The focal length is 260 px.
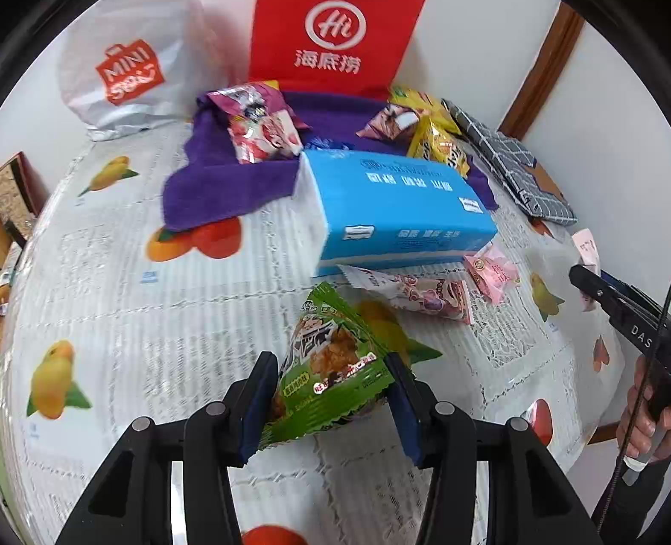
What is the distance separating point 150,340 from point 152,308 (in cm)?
2.3

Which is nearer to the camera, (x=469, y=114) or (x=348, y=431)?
(x=348, y=431)

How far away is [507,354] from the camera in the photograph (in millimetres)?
186

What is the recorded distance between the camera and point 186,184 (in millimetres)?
180

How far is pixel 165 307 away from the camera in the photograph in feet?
0.497

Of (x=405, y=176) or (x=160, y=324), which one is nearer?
(x=160, y=324)

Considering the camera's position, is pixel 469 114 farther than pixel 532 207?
Yes

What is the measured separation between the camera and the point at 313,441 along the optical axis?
12.4 cm

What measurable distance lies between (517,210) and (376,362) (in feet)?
1.311

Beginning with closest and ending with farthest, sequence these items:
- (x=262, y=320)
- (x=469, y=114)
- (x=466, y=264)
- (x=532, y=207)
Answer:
(x=262, y=320) < (x=466, y=264) < (x=532, y=207) < (x=469, y=114)

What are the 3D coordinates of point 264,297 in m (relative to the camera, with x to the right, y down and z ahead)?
(-0.048, 0.017, 0.174)

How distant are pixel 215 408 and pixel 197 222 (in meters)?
0.167

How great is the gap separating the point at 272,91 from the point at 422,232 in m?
0.228

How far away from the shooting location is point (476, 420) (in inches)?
2.63

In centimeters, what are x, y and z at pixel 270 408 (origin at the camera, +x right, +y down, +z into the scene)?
(-2.5, 5.2, 9.0)

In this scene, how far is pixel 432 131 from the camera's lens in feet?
0.879

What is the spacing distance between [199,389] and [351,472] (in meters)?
0.101

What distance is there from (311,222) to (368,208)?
0.136ft

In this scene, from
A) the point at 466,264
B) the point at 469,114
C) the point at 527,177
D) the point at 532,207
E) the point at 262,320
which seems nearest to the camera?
the point at 262,320

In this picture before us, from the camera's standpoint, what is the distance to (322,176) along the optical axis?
166 mm

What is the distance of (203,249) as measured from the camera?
0.184m

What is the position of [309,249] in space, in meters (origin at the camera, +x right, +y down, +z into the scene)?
(-0.019, -0.016, 0.188)

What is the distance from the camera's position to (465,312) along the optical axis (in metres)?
0.186
